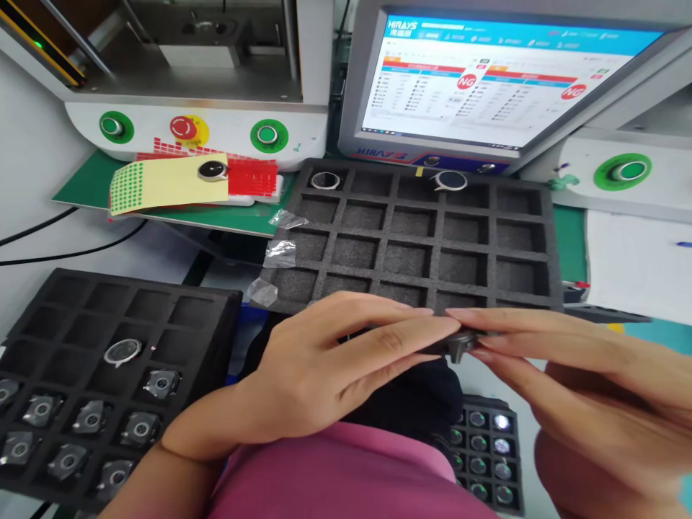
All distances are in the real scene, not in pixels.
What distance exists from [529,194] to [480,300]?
238 millimetres

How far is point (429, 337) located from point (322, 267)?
195 millimetres

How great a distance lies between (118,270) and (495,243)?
824 mm

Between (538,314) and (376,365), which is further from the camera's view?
(538,314)

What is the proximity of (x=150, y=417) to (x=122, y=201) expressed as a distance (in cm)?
42.3

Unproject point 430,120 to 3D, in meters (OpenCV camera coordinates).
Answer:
(0.104, -0.236, 0.318)

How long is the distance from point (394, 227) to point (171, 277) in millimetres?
781

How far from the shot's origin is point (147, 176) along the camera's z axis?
12.37 inches

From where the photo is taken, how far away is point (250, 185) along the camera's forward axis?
335 millimetres

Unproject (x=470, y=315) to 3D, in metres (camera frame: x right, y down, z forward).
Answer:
(0.059, 0.037, 0.125)

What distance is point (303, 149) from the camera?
1.136 feet

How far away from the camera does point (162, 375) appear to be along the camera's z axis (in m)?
0.292

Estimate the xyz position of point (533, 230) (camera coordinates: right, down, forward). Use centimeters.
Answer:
(25.3, -5.3, 36.7)

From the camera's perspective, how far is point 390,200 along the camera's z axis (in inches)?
13.30

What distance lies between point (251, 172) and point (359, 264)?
0.817ft

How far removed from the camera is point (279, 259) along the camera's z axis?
0.284 metres

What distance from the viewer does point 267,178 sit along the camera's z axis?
0.339 metres

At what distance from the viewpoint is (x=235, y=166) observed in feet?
1.108

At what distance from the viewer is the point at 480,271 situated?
0.334 m
